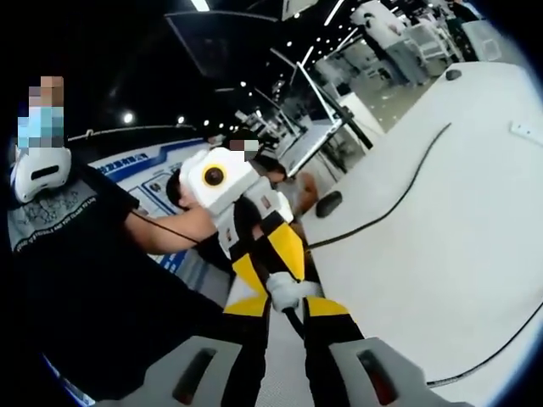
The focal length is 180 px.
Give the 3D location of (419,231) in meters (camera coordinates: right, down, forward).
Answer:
(0.245, 0.037, 0.245)

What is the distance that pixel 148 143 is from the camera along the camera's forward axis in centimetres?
192.5

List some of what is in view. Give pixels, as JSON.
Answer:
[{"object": "cable", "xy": [295, 320]}]

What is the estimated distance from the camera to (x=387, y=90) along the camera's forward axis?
2696 millimetres

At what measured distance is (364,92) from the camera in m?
3.731

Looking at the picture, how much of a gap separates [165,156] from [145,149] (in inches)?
13.48

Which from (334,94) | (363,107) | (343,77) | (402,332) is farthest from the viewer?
(343,77)

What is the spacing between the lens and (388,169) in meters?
0.419

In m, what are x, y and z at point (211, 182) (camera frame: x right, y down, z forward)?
(-0.068, -0.028, 0.169)

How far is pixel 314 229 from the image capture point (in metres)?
0.530

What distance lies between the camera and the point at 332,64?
12.010 feet

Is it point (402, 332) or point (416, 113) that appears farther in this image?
point (416, 113)

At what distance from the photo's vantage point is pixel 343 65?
11.722ft

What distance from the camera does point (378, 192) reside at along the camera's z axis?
40.1 cm

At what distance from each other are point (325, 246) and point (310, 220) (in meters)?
0.153

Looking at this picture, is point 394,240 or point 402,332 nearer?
point 402,332

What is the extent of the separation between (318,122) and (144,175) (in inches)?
74.40

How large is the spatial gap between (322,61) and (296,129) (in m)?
4.319
